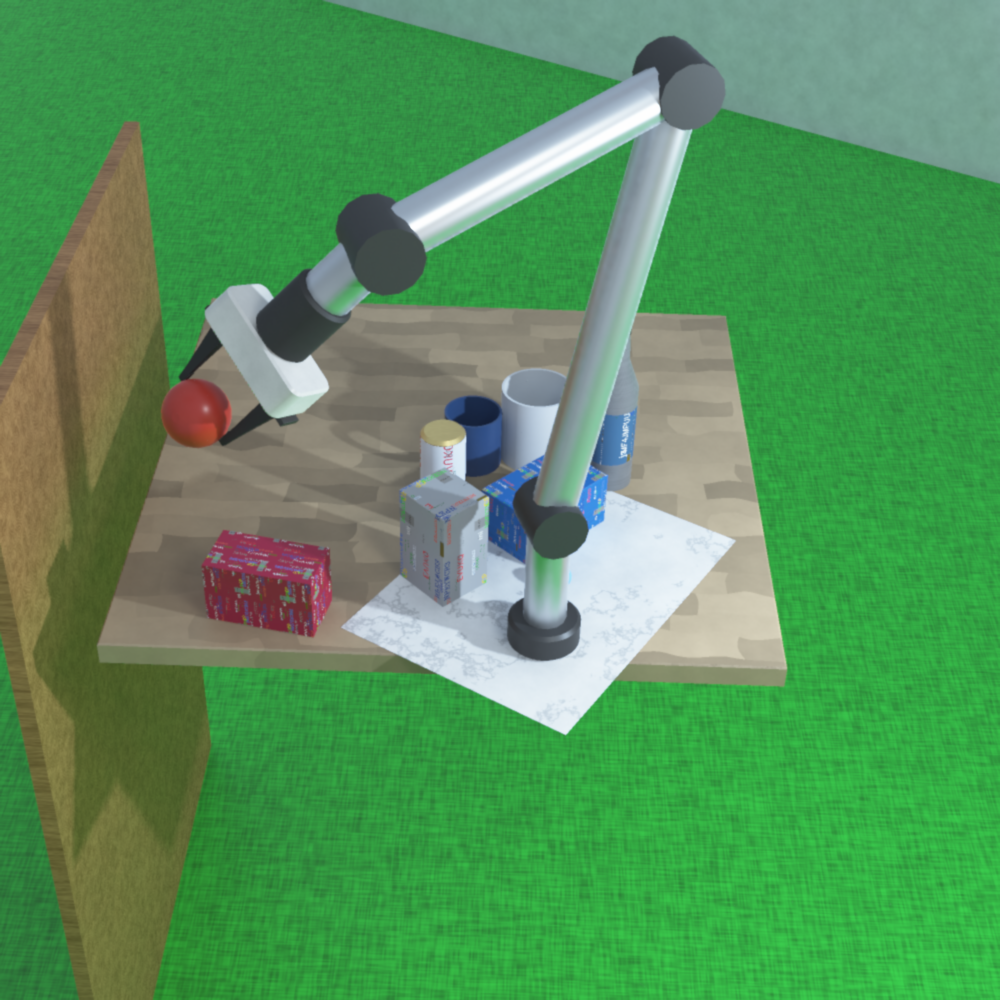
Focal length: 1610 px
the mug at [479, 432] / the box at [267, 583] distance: 0.4m.
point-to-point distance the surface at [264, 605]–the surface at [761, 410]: 2.3m.
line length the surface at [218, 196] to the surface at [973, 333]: 2.2m.
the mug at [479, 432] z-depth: 2.0m.
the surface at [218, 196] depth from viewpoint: 4.7m.
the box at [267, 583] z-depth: 1.8m.
